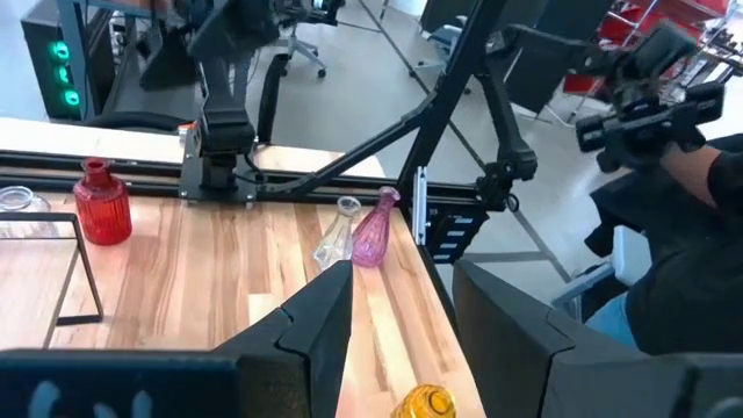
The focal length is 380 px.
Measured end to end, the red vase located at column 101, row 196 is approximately 125 mm.
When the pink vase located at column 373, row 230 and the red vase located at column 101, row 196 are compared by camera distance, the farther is the pink vase.
